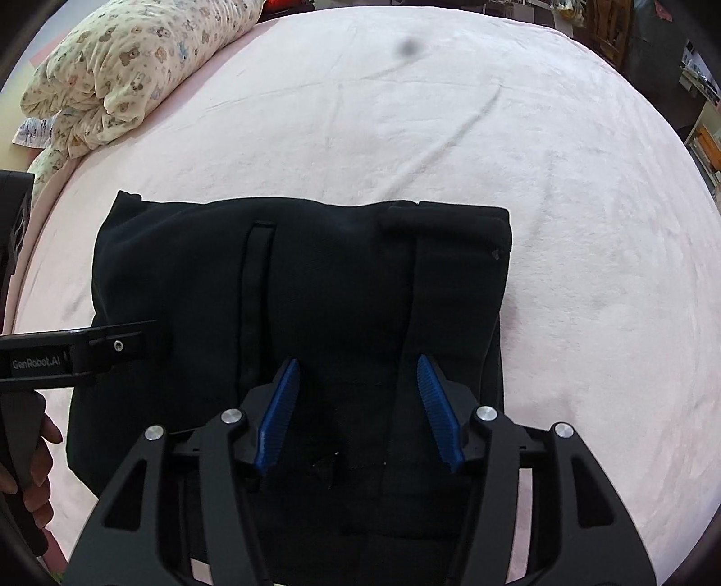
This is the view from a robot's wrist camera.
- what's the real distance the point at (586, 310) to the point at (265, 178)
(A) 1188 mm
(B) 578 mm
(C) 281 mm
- C
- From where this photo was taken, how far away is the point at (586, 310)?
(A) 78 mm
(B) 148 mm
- B
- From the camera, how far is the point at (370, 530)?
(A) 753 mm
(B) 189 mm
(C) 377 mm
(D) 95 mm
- D
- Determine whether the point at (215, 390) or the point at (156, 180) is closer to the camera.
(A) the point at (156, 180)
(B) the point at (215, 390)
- B
